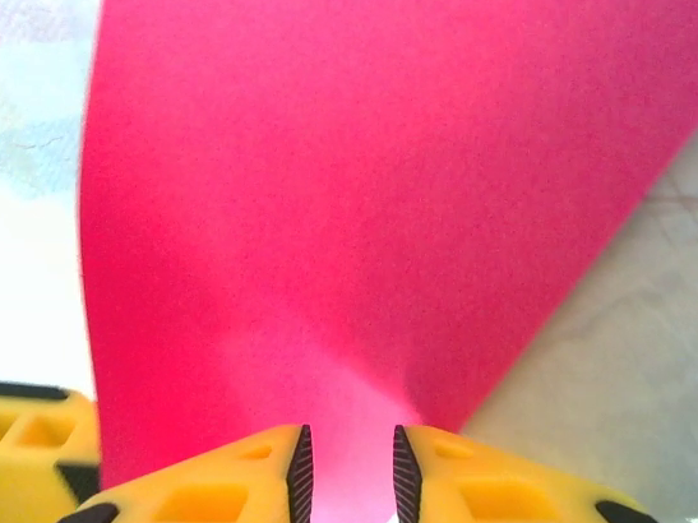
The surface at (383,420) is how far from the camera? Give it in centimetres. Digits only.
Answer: 11
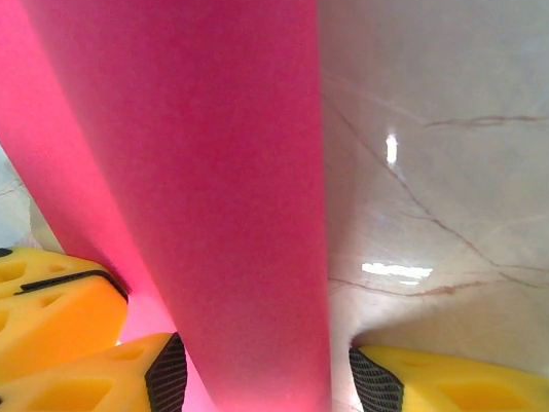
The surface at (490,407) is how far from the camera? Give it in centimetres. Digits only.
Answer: 7
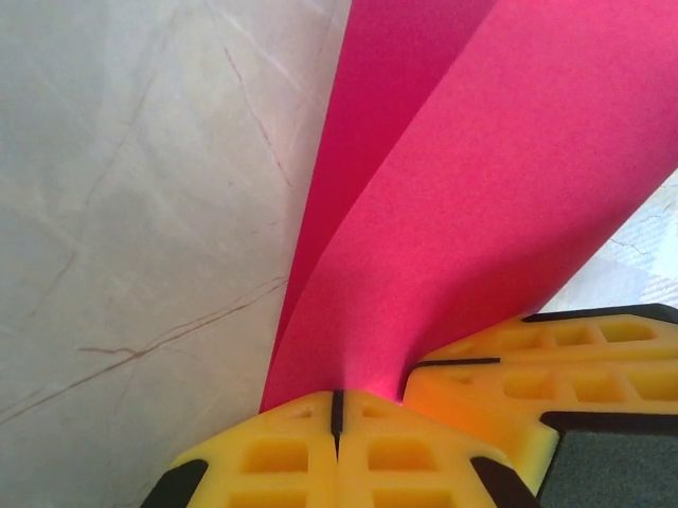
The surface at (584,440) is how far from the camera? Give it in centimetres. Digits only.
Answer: 7
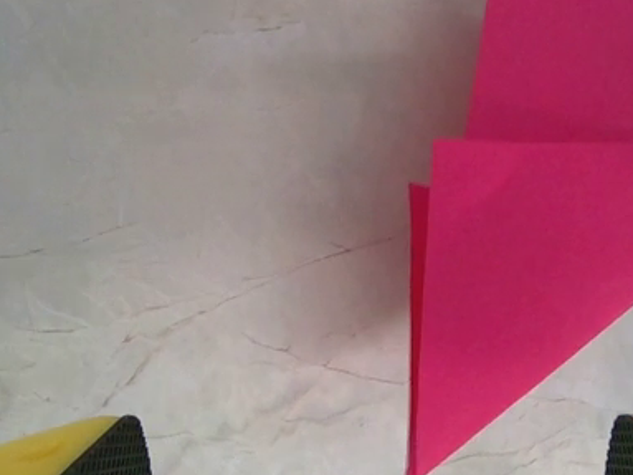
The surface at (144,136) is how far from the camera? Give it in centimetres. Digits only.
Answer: 20
